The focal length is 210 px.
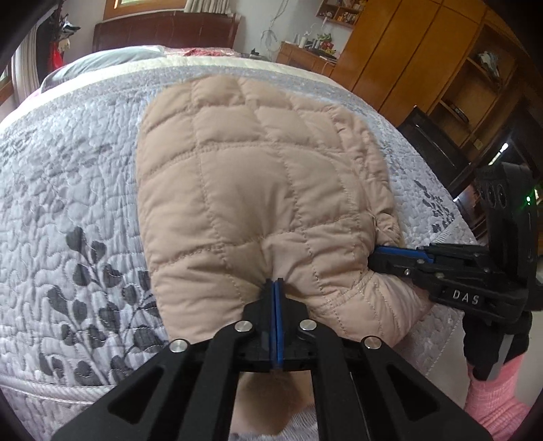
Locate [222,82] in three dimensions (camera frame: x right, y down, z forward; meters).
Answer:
(-0.046, -0.142, 0.161)

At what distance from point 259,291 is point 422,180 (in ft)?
1.638

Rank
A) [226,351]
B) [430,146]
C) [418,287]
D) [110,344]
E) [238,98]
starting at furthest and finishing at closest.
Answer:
[430,146] > [238,98] > [418,287] > [110,344] > [226,351]

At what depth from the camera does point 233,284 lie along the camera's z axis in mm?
113

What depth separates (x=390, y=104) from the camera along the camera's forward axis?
1279mm

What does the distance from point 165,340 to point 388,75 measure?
2010 mm

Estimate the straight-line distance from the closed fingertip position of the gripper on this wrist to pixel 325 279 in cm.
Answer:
3.6

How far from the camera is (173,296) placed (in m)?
0.107

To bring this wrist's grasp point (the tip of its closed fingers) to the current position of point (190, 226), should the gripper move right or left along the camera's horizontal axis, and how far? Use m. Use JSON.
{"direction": "left", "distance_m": 0.045}

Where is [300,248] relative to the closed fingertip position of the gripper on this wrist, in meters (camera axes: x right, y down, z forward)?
(0.019, -0.023, 0.001)

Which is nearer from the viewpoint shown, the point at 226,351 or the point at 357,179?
the point at 226,351

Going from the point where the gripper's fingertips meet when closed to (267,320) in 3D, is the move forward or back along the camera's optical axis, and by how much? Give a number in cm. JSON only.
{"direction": "back", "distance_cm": 4.5}

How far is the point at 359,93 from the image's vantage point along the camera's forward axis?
1.487 metres

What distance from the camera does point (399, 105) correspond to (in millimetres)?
1209

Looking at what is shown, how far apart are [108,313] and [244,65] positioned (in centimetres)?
69.6

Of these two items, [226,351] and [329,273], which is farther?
[329,273]

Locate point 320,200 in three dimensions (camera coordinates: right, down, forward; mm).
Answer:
(35, -21, 145)

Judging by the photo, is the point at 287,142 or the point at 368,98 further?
the point at 368,98

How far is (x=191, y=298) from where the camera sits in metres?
0.105

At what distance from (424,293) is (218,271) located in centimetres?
16.7

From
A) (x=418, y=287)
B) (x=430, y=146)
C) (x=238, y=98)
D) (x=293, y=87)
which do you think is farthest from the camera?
(x=430, y=146)

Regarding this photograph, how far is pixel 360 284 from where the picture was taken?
140mm

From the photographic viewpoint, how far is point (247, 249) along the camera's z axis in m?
0.122

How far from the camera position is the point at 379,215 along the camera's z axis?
17.4 centimetres

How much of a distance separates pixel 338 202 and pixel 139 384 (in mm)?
160

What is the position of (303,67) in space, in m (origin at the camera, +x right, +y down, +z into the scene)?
(0.399, -1.979, 1.938)

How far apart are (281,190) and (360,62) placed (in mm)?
2088
